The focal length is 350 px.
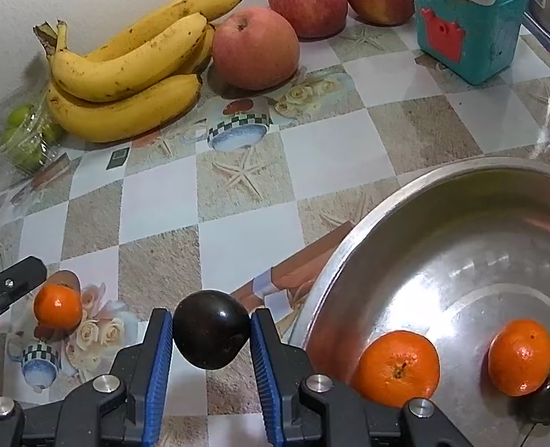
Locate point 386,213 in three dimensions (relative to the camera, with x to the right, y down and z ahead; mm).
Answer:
(55, -5, 166)

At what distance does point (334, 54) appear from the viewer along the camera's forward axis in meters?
0.281

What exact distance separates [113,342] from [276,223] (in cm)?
13.5

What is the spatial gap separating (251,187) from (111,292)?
12.4 centimetres

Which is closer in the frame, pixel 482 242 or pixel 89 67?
pixel 482 242

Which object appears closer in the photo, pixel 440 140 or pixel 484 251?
pixel 484 251

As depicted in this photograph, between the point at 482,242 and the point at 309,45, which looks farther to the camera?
the point at 309,45

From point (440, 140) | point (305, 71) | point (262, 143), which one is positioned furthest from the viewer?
point (305, 71)

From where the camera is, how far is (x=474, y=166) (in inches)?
6.44

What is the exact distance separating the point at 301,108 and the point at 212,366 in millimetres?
202

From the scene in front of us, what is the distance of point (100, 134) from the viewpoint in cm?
28.6

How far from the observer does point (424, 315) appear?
0.169m

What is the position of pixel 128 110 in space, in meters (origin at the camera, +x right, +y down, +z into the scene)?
(-0.124, -0.101, 0.272)

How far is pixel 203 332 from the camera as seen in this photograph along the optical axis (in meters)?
0.111

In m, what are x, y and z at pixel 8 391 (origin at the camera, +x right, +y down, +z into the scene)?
(-0.217, 0.145, 0.202)

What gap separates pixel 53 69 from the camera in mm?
267

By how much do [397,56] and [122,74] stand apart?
235 mm

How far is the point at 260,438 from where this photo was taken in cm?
15.9

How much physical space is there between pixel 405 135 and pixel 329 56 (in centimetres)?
11.1

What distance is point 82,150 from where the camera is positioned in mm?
319

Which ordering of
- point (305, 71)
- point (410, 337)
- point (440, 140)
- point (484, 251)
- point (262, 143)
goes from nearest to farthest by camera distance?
point (410, 337), point (484, 251), point (440, 140), point (262, 143), point (305, 71)

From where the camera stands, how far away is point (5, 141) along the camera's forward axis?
33.4cm

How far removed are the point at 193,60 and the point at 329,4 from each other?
13.4cm
